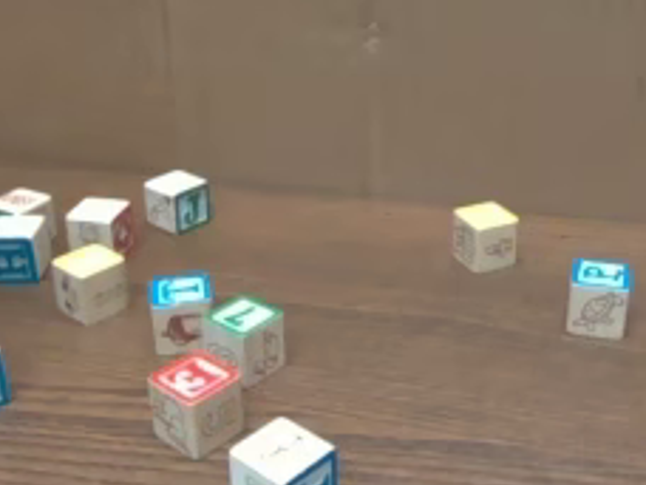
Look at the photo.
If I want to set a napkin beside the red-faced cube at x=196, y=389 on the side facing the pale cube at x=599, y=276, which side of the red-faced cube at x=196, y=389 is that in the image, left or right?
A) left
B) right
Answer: B
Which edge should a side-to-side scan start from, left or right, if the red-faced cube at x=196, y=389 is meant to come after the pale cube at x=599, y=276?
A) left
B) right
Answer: B
